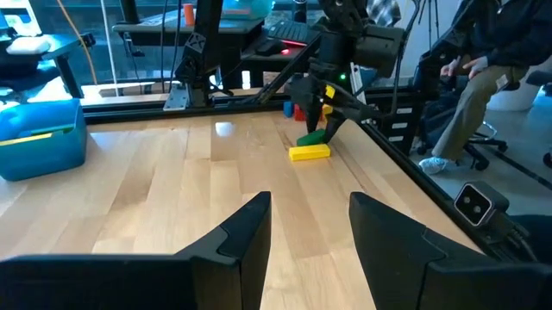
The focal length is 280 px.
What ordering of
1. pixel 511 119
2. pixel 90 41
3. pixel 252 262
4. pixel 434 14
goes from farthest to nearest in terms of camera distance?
1. pixel 434 14
2. pixel 511 119
3. pixel 90 41
4. pixel 252 262

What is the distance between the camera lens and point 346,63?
472mm

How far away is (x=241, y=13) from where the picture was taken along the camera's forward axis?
1.045 metres

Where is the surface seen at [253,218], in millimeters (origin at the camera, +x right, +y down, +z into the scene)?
(-7, 17, 80)

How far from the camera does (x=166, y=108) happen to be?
0.651m

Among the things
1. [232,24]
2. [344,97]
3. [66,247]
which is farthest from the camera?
[232,24]

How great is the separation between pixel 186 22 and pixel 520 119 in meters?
2.984

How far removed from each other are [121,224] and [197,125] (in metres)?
0.298

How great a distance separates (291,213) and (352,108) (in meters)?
0.209

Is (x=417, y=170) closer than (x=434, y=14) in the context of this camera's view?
Yes

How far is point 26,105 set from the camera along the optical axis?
0.551 meters

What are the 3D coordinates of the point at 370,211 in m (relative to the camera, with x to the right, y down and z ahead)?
(0.028, 0.016, 0.086)

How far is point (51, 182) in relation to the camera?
446 millimetres

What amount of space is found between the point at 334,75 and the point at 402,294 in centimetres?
44.3

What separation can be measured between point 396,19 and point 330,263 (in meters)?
2.599

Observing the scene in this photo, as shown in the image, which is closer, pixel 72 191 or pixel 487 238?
pixel 487 238

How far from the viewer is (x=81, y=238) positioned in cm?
35.0

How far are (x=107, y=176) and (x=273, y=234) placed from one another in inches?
11.98

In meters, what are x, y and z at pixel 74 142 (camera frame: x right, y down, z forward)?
(-0.342, -0.026, 0.463)

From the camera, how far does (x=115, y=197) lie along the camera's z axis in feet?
1.371

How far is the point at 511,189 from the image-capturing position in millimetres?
1682

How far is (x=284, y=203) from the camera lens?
0.411 metres

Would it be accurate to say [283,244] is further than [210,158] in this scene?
No
